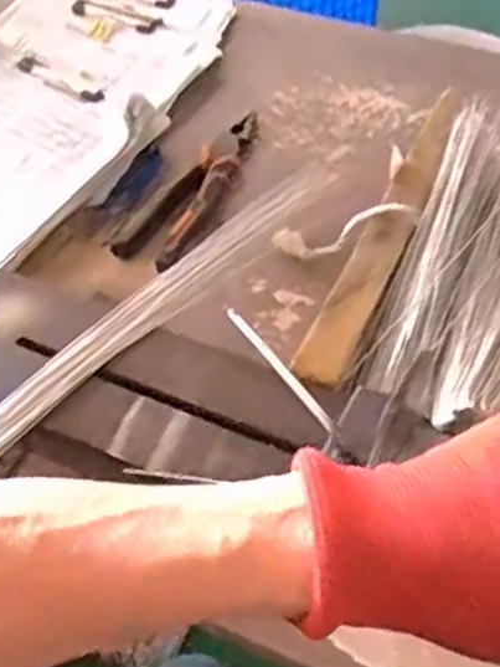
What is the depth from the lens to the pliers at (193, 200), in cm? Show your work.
Edge pixels: (258, 114), (119, 258)
Physical size across the line of sight: about 16.4 cm
Size in pixels = sqrt((258 - 119)^2 + (258 - 114)^2) = 200 px
Focal length: about 900 px
Distance = focal length * physical size / size in pixels = 900 * 16.4 / 200 = 73.8 cm
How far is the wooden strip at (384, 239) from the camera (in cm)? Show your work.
Edge pixels: (456, 92), (312, 382)
Physical size across the line of sight: about 22.3 cm
Size in pixels = sqrt((456 - 312)^2 + (382 - 92)^2) = 324 px
Distance = focal length * physical size / size in pixels = 900 * 22.3 / 324 = 61.9 cm
